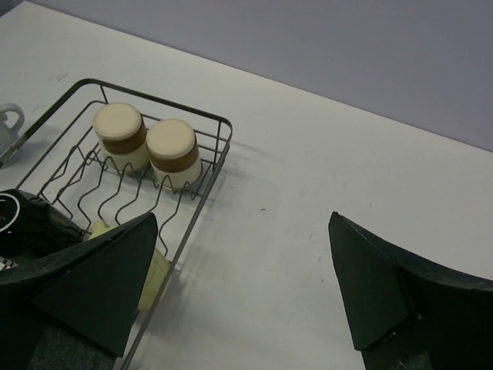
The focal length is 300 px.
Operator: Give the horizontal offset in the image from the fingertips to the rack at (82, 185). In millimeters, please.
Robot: Roughly 270 millimeters to the left for the rack at (82, 185).
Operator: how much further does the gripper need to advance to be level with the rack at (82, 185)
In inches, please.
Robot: Something like 8.8 inches.
